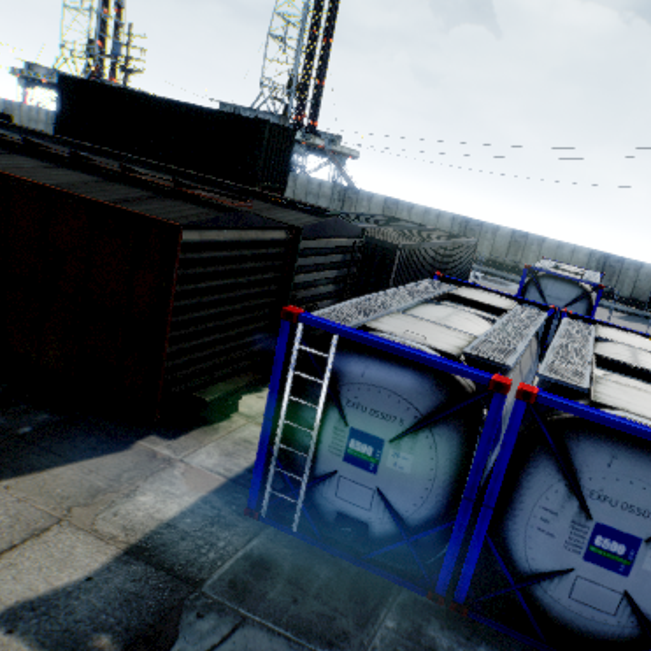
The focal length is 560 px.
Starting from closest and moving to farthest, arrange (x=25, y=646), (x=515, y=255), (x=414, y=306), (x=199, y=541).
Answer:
(x=25, y=646) < (x=199, y=541) < (x=414, y=306) < (x=515, y=255)

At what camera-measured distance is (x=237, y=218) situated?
9854 mm

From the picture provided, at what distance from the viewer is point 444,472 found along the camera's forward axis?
6677mm

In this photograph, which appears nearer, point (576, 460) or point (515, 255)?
point (576, 460)

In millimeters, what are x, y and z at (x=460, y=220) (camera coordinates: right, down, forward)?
(11029, -8433, 44157)

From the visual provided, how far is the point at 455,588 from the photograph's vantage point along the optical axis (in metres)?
7.15

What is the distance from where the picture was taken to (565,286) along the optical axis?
19791mm

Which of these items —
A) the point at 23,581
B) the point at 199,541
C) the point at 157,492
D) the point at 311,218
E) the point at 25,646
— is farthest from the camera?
the point at 311,218

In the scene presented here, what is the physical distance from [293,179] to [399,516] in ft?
152

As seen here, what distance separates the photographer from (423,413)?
6.66 meters

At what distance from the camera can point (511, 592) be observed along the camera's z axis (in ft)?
21.6

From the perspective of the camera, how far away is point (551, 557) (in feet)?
20.1

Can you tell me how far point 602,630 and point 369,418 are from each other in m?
3.67

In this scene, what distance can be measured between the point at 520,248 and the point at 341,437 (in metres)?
39.0

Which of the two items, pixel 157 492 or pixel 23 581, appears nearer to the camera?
pixel 23 581

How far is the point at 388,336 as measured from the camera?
7.14 metres

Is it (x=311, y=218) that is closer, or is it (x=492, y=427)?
(x=492, y=427)

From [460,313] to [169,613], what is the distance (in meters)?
6.06

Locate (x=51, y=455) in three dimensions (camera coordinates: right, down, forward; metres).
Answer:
(-3.85, 1.88, 8.69)

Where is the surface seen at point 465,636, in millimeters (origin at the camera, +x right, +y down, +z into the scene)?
(1675, 3670, 6390)

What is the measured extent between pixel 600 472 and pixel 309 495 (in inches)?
149

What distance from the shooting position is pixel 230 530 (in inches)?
301

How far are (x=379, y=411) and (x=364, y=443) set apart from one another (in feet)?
1.54
